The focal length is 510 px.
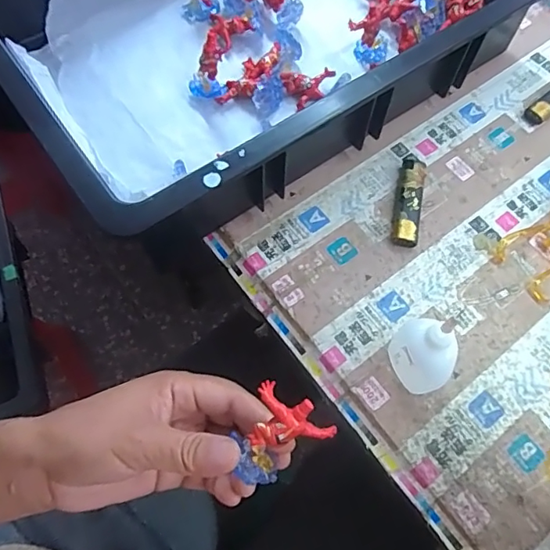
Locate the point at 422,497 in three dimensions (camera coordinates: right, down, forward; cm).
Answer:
(9.9, 14.5, 33.9)

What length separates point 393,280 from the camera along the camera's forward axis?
1.300 feet

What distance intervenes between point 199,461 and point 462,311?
0.733 ft

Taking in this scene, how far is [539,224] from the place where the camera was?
41.0cm

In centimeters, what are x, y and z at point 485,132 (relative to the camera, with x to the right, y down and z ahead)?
(19.3, -13.0, 45.2)

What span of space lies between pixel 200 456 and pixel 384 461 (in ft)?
0.453

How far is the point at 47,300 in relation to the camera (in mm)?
1190

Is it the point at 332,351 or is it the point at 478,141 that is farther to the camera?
the point at 478,141

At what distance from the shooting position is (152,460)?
11.04 inches

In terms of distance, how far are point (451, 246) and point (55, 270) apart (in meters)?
1.020

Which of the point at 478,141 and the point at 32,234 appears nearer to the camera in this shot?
the point at 478,141

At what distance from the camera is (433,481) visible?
33.8 centimetres

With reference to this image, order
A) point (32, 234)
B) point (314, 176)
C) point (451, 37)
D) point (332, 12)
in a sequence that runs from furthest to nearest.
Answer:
1. point (32, 234)
2. point (332, 12)
3. point (314, 176)
4. point (451, 37)

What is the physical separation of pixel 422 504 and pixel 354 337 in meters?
0.118

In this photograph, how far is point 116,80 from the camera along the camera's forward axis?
47.4cm

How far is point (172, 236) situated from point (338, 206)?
79.5cm

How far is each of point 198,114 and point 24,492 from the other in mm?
319

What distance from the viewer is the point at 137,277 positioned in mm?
1185

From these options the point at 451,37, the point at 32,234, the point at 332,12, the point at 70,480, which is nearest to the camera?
the point at 70,480

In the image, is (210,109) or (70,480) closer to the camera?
(70,480)

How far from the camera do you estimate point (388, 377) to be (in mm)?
366

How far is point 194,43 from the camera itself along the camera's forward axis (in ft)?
1.623

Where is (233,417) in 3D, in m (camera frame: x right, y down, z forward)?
(-0.023, 0.084, 0.313)
